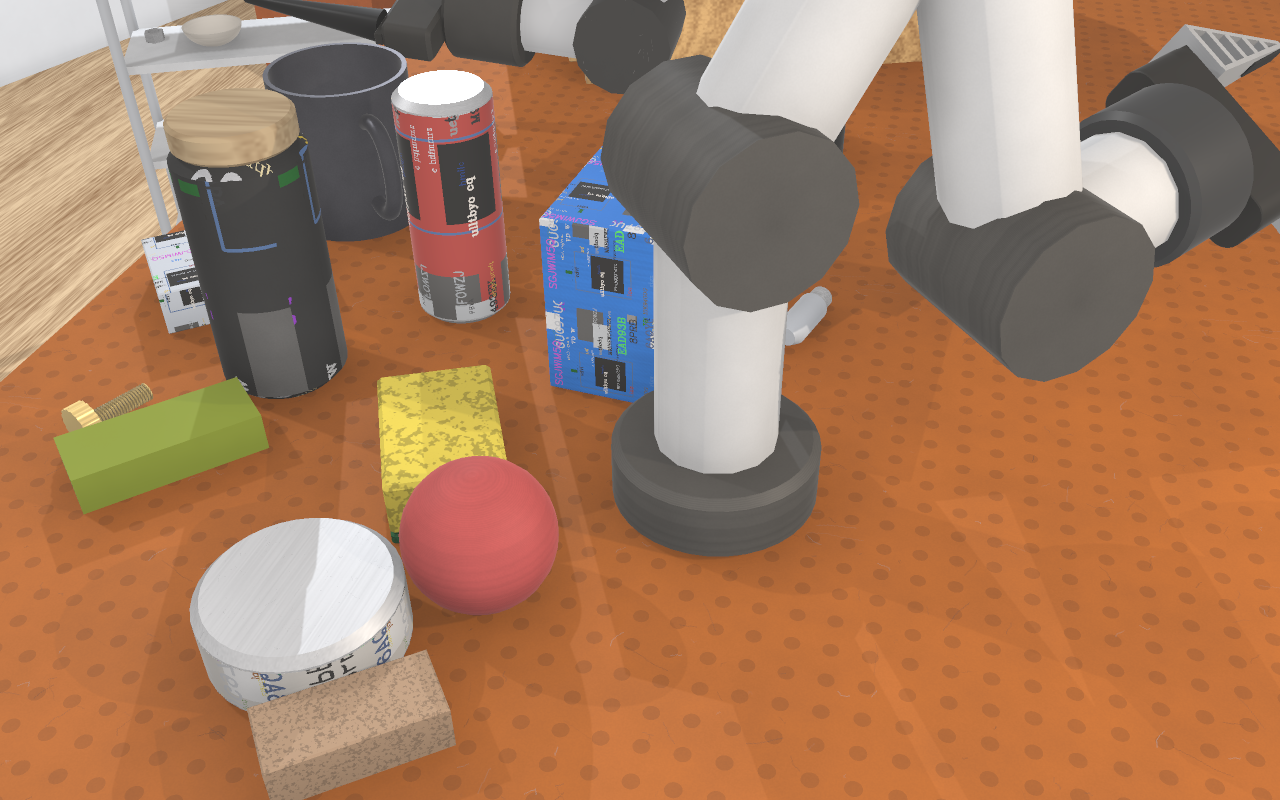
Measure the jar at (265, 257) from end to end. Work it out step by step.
Actual size ≈ 15.7 cm
Opposite edges: (220, 90), (302, 394)
Size in the image = √((302 - 220)² + (394 - 90)²) = 315 px
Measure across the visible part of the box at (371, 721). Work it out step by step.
Actual size ≈ 6.9 cm
Opposite edges: (258, 759), (444, 698)
Size in the image = √((444 - 258)² + (759 - 698)²) = 196 px
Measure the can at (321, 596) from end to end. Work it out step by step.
Actual size ≈ 8.2 cm
Opposite edges: (196, 639), (403, 569)
Size in the image = √((403 - 196)² + (639 - 569)²) = 219 px
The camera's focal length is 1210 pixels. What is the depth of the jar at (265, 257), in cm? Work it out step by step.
Depth = focal length × actual size / size in the image = 1210 × 15.7 / 315 = 60.3 cm
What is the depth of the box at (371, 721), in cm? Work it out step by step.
Depth = focal length × actual size / size in the image = 1210 × 6.9 / 196 = 42.6 cm
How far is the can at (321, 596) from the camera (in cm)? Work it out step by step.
Depth = focal length × actual size / size in the image = 1210 × 8.2 / 219 = 45.3 cm
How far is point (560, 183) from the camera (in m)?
0.84
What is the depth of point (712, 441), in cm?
52.7
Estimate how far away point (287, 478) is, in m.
0.59
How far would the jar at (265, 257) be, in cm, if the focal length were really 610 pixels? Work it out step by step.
Depth = focal length × actual size / size in the image = 610 × 15.7 / 315 = 30.4 cm
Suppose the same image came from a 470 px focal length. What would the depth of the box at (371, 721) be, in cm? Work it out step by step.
Depth = focal length × actual size / size in the image = 470 × 6.9 / 196 = 16.5 cm
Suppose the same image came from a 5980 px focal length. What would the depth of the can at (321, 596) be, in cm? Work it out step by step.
Depth = focal length × actual size / size in the image = 5980 × 8.2 / 219 = 223.9 cm
